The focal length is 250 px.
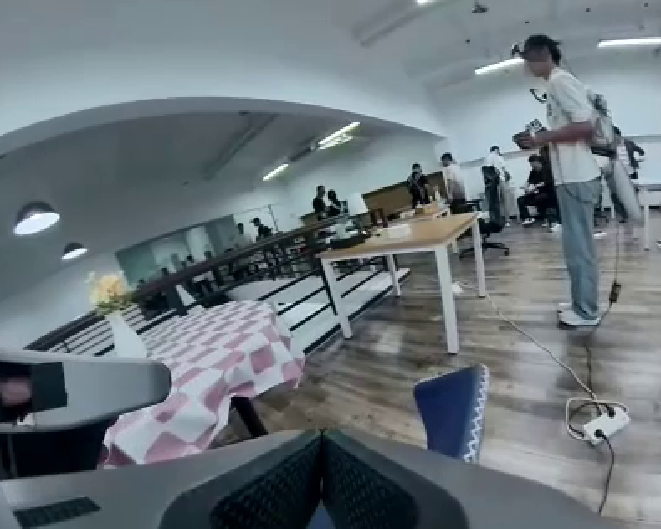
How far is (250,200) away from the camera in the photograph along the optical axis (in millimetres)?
6091

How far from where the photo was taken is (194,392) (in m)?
0.454

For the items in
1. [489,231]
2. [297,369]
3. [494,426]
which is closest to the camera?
[297,369]

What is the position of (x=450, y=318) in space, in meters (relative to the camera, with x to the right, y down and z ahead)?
(0.722, 0.310, 1.406)

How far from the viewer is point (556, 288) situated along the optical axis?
177.6cm

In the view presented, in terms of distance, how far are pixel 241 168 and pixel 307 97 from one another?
4.251 meters

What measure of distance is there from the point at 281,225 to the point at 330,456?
6.355m

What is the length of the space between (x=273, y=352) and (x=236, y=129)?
5055 mm

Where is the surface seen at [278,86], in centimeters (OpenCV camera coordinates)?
(-46.8, -168.0, 215.1)

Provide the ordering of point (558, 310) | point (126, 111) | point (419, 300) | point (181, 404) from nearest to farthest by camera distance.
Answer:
point (181, 404) → point (126, 111) → point (558, 310) → point (419, 300)

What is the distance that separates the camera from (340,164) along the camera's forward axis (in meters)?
5.986

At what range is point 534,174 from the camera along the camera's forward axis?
3.904m

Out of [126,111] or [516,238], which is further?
[516,238]

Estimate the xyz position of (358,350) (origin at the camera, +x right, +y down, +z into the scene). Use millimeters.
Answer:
(218, 647, 1824)

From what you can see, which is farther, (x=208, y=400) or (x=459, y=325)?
(x=459, y=325)

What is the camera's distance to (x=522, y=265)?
8.141ft

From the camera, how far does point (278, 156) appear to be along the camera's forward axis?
242.09 inches

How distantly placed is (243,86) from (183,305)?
5.948 feet

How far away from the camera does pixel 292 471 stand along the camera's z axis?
0.242 feet

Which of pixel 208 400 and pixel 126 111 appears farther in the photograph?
pixel 126 111

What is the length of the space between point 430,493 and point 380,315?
2354 millimetres

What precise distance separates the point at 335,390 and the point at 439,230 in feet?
3.940

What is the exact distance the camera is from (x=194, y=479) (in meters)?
0.052
